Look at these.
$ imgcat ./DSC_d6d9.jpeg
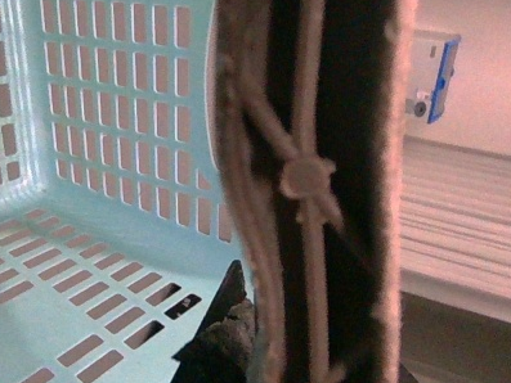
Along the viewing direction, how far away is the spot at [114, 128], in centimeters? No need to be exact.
31 cm.
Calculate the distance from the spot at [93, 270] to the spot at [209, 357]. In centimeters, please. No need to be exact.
24 cm.
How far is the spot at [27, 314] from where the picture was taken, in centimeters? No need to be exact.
27 cm.
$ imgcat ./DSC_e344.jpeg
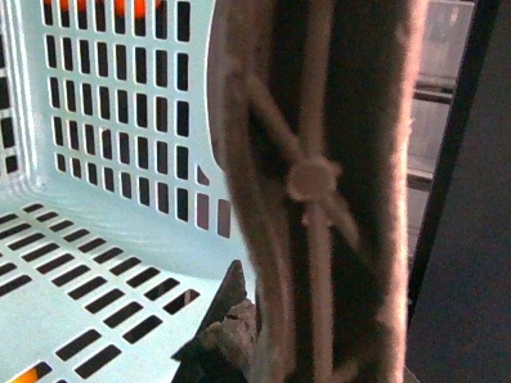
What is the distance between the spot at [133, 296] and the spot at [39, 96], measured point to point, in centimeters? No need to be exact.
16 cm.
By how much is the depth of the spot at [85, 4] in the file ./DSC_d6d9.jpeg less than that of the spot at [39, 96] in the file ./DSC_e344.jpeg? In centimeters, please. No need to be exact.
6 cm.
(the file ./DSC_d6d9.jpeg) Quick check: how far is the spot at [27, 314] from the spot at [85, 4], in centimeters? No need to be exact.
18 cm.
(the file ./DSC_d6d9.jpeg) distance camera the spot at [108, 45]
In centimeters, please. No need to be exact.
29 cm.
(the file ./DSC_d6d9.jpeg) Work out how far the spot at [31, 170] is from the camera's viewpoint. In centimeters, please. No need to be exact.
35 cm.
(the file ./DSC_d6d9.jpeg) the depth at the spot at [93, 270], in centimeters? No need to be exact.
30 cm.
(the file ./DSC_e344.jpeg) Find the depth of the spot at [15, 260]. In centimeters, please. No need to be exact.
30 cm.
